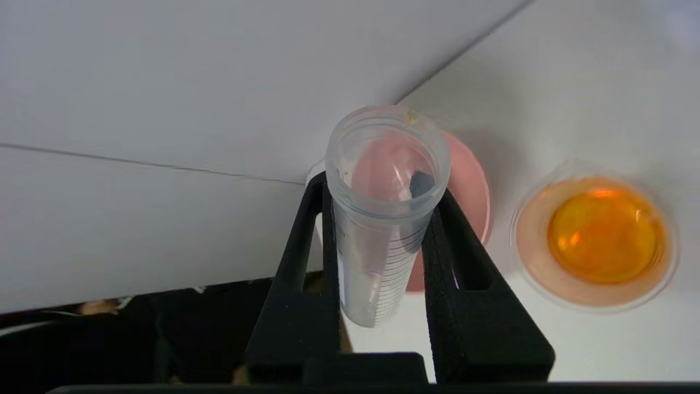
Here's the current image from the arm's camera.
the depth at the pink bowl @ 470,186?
0.315 meters or so.
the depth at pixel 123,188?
0.375 meters or so.
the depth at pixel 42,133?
0.277 meters or so.
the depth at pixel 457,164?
0.323 meters or so.
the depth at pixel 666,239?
0.257 meters or so.
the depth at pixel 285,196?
0.541 meters or so.
